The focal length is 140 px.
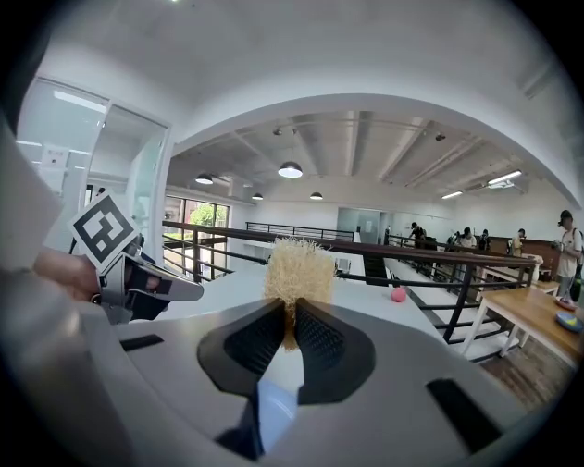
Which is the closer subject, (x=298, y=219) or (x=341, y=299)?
(x=341, y=299)

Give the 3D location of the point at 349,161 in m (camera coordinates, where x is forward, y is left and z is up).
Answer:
(4.506, -2.074, 2.609)

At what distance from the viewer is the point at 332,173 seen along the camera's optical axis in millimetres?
5738

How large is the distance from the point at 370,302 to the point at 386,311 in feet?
0.28

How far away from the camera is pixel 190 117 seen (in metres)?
1.39

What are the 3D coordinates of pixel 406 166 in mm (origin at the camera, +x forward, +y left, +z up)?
(3805, -4036, 2332)

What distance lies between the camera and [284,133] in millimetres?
3229

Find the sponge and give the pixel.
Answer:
(299, 269)

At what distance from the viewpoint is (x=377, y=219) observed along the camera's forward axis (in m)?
5.85

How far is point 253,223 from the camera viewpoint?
732.9cm

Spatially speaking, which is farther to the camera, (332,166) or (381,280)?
(332,166)

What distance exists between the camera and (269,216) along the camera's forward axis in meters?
7.04

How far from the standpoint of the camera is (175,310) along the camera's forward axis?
0.38 metres

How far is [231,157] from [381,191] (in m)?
6.38

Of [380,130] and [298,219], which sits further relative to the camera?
[298,219]

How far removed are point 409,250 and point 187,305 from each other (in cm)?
124.0

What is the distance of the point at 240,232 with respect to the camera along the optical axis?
1211 mm

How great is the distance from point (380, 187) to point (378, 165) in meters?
1.36
